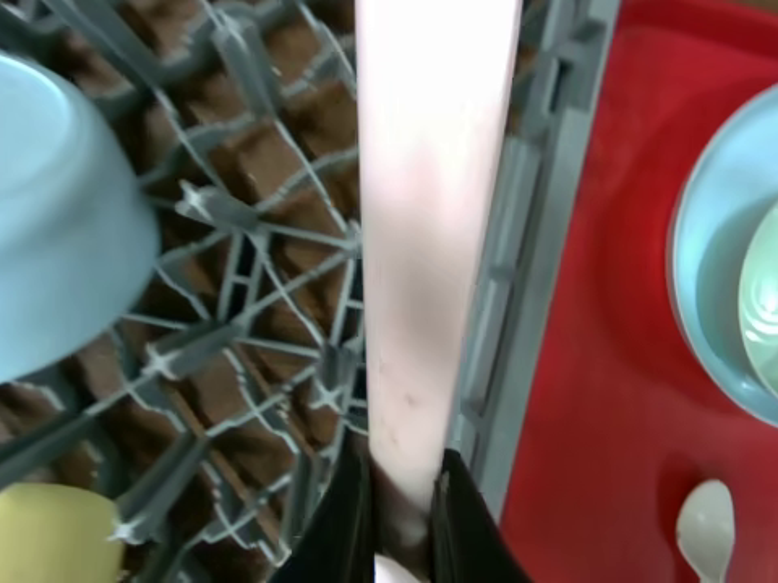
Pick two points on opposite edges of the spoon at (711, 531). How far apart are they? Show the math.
Physical span ≈ 3.3 cm
Edge pixels: (676, 531), (735, 531)
Apparent span = 735 - 676 = 59 px
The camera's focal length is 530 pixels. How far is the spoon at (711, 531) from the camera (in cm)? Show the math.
Depth = focal length * physical span / apparent span = 530 * 3.3 / 59 = 29.6 cm
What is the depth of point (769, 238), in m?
0.281
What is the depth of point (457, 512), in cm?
6.9
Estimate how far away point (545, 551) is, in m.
0.279
